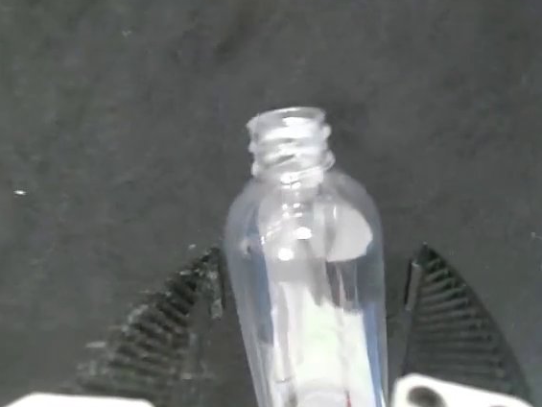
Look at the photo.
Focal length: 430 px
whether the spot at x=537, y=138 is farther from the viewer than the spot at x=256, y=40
Yes
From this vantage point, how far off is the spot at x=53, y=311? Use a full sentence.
The camera sees the spot at x=53, y=311 at a depth of 135 mm.
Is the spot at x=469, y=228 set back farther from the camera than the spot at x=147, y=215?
Yes
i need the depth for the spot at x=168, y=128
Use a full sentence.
The spot at x=168, y=128 appears at a camera distance of 123 mm.
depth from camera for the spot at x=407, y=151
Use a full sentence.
The camera sees the spot at x=407, y=151 at a depth of 140 mm.
